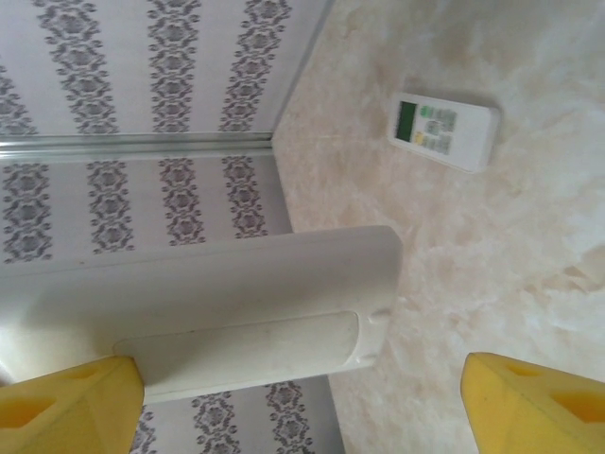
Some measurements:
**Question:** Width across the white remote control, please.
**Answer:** 5.3 centimeters

